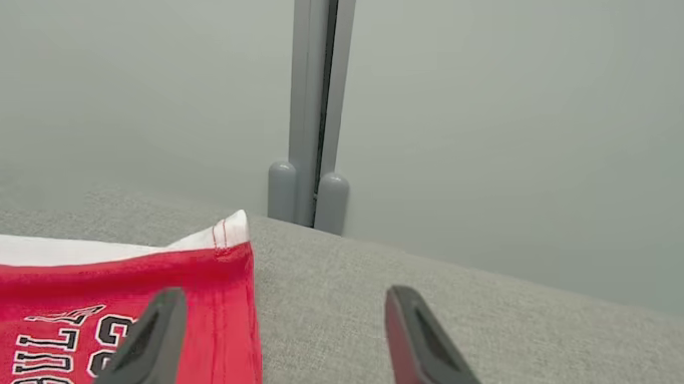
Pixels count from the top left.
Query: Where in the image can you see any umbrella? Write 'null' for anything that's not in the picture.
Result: null
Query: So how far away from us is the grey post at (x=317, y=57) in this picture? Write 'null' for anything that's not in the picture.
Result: roughly 59.1 cm
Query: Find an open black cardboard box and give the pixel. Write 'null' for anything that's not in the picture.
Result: null
